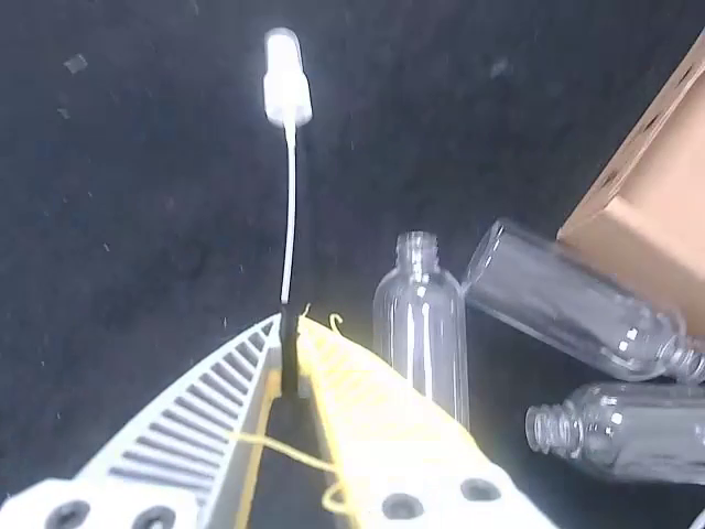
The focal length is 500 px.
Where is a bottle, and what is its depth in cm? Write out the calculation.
Location: (420, 305)
Endpoints: (373, 332), (465, 328)
Size in the image = √((465 − 373)² + (332 − 328)²) = 92 px
Physical size ≈ 4.2 cm
Depth = focal length × physical size ÷ size in the image = 500 × 4.2 ÷ 92 = 22.8 cm
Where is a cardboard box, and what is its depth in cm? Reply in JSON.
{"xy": [635, 228], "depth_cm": 20.8}
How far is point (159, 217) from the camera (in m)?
0.268
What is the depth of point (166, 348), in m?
0.252
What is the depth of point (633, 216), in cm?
20.7
